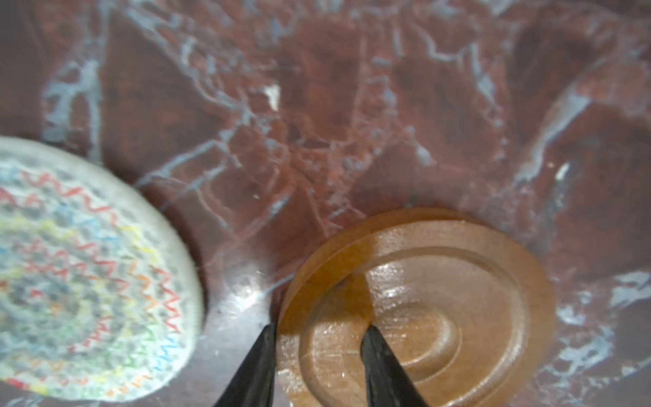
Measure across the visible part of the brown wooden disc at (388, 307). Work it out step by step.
Actual size ≈ 10.5 cm
Edge pixels: (281, 307), (553, 307)
Size in pixels = 553 - 281 = 272 px
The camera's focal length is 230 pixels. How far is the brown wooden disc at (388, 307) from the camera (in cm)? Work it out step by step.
Depth = focal length · actual size / size in pixels = 230 · 10.5 / 272 = 8.9 cm
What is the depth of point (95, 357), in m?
0.09
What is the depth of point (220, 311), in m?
0.10
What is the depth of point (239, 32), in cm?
6.5
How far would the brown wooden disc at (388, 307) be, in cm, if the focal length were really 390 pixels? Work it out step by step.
Depth = focal length · actual size / size in pixels = 390 · 10.5 / 272 = 15.1 cm
